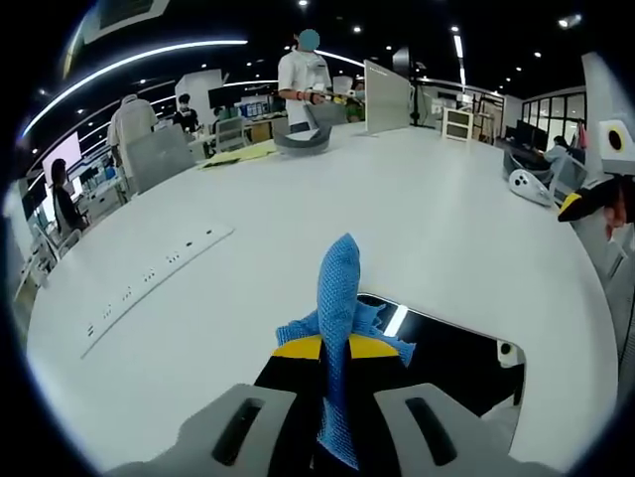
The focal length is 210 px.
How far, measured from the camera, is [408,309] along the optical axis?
0.474 ft

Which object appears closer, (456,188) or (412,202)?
(412,202)

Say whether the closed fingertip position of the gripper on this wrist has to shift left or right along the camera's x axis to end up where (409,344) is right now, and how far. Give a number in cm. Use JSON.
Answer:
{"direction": "right", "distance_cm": 5.4}

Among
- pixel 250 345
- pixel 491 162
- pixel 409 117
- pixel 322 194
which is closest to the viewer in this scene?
pixel 250 345

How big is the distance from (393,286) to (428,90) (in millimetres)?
6951

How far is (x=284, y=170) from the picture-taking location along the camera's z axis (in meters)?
0.446

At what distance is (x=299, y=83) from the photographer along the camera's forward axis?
42.99 inches

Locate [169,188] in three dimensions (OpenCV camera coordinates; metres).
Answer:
(-0.488, -0.168, 0.487)

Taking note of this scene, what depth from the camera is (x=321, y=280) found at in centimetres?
12.3

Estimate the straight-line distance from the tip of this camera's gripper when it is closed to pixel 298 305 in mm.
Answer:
42

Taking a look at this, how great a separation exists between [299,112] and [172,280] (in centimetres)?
132.9

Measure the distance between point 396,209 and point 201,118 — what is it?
5.074 m

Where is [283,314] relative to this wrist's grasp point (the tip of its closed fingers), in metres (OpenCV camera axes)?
(-0.033, 0.004, 0.029)

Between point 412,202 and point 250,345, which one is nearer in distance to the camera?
point 250,345

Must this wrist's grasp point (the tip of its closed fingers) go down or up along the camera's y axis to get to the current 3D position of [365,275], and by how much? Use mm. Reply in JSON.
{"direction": "up", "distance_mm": 22}

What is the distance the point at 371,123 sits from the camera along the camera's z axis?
2.691 feet

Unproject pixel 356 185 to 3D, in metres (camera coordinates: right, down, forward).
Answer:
(0.047, -0.099, 0.346)

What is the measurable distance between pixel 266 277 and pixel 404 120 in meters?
1.401

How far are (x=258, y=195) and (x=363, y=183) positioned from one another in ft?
0.604

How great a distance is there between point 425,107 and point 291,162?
169.9cm

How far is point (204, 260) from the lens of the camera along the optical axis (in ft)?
0.684

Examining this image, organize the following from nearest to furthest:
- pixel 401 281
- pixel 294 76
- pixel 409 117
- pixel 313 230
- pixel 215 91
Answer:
pixel 401 281 < pixel 313 230 < pixel 294 76 < pixel 409 117 < pixel 215 91

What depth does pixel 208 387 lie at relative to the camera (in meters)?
0.101

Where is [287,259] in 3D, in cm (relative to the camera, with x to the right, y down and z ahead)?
(-4.1, 1.6, 20.5)

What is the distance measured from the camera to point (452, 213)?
263 mm

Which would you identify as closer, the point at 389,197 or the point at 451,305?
the point at 451,305

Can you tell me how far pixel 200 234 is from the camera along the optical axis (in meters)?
0.255
